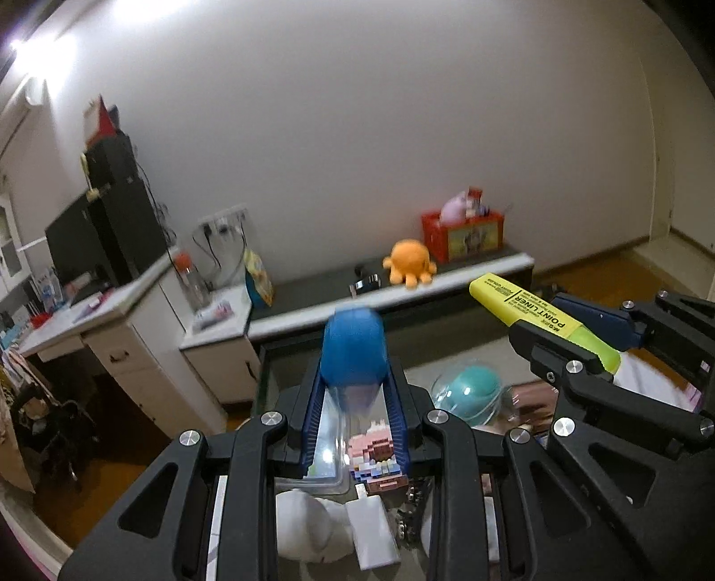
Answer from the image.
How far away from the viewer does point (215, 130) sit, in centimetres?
87.6 centimetres
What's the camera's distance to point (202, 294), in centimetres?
109.0 centimetres
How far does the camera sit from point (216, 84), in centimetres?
77.5 centimetres
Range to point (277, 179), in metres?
1.028 metres
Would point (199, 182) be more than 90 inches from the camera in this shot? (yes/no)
No
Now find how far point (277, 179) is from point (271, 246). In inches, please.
11.7 inches
